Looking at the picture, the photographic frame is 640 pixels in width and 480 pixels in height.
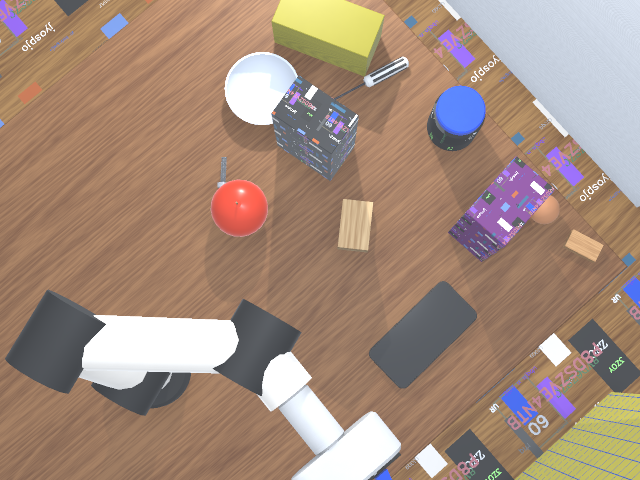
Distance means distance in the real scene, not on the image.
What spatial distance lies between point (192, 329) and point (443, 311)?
41.8cm

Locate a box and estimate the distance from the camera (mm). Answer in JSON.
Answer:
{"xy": [329, 31], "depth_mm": 1314}

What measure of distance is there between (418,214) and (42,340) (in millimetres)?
581

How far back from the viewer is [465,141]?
1.322 m

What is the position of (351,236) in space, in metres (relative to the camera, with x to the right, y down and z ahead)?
(0.044, -0.005, 1.337)

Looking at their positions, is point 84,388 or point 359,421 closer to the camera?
point 359,421

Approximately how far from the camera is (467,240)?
4.299ft

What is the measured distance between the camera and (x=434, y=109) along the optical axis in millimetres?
1302

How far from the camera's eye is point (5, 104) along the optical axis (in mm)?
2120

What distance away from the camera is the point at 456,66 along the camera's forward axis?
6.985ft

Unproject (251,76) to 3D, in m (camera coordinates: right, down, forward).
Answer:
(-0.100, -0.238, 1.389)

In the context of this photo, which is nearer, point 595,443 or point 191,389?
point 191,389

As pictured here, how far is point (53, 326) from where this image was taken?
1.012 m

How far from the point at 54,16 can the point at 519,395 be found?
132.6 centimetres

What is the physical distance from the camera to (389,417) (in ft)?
4.358

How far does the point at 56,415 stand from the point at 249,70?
56.1cm

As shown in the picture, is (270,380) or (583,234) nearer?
(270,380)

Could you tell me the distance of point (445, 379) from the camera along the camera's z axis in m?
1.335
